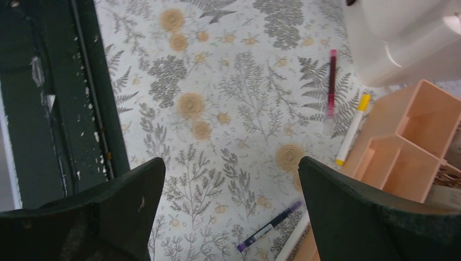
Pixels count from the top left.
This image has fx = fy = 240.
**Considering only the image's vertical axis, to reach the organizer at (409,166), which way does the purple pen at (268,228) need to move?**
up

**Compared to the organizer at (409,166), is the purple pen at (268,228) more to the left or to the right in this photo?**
left

